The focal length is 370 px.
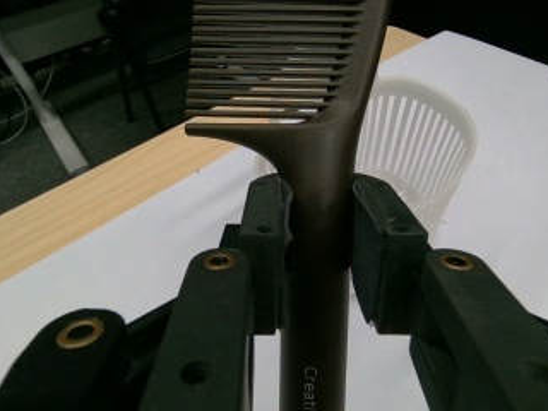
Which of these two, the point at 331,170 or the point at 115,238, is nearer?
the point at 331,170

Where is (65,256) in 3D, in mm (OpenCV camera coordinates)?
(-161, 39, 295)

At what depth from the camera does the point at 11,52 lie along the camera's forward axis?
49.89 inches

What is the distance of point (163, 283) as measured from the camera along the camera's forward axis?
273 millimetres

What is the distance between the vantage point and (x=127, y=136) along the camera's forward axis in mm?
1451

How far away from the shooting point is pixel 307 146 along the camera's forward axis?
9.7 cm

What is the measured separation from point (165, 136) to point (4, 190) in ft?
3.943

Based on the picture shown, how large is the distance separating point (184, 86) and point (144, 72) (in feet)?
2.090

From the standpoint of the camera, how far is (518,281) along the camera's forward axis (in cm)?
25.3

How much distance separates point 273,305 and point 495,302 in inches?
1.70

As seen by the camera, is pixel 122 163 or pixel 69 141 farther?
pixel 69 141

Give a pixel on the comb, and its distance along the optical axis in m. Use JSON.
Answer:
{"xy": [317, 129], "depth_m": 0.097}

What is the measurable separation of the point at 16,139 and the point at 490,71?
164.7cm

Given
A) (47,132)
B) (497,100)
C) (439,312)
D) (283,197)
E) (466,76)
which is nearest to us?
(439,312)

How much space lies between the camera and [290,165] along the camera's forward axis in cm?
9.8

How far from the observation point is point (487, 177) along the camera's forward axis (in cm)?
31.7

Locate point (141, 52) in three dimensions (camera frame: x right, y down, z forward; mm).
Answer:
(-345, -400, 982)

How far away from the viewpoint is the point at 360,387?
218 mm

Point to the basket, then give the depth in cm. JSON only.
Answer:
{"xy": [411, 146], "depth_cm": 27.5}
